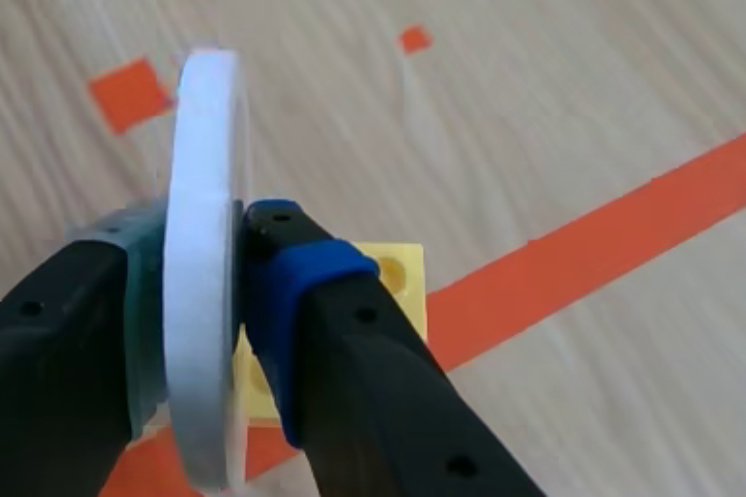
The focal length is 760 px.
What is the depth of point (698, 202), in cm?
22.5
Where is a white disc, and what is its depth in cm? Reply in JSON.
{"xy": [209, 140], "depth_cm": 9.9}
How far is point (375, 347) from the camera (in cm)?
8.4
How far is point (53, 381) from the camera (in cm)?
8.4
